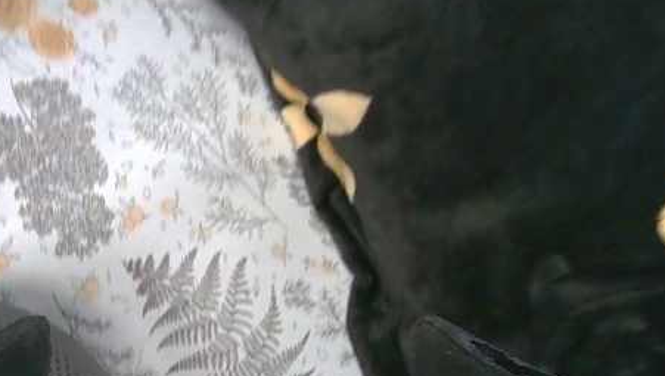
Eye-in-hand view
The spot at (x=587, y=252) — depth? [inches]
about 14.6 in
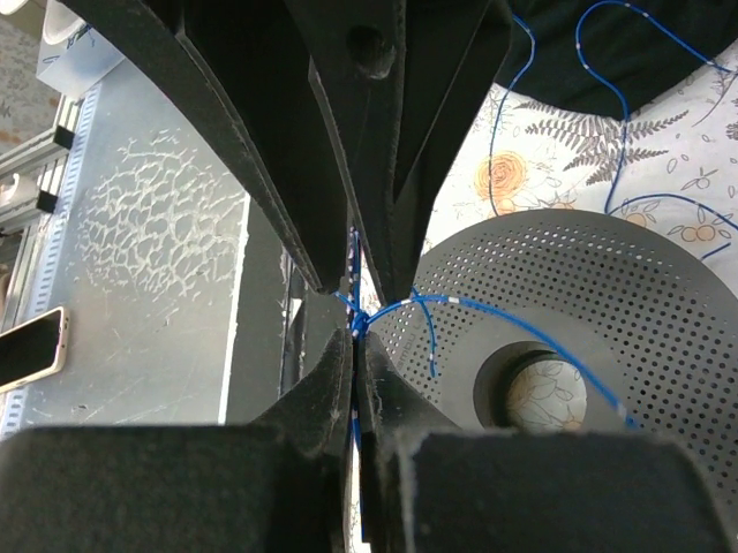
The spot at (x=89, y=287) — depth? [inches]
about 23.5 in
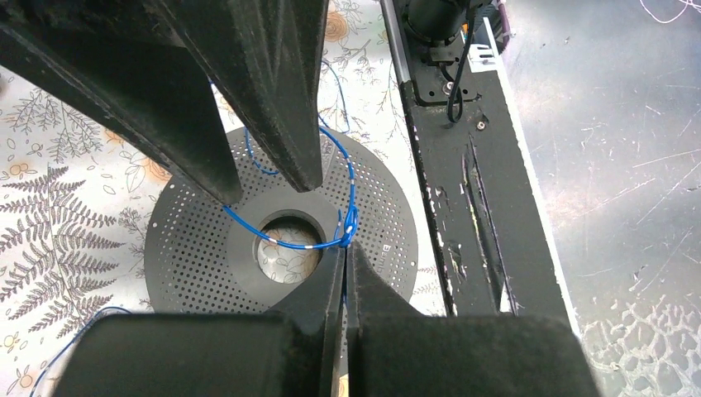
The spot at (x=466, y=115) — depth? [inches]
about 15.4 in
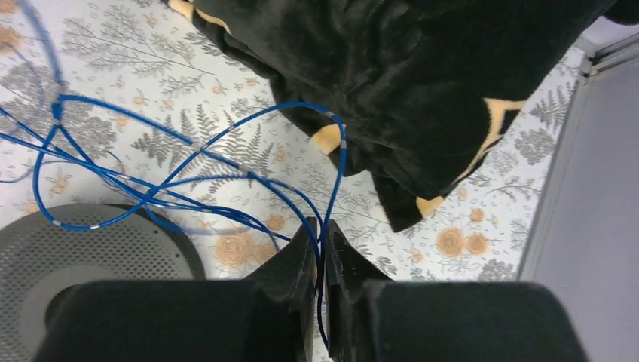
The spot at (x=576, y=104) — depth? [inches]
about 19.8 in
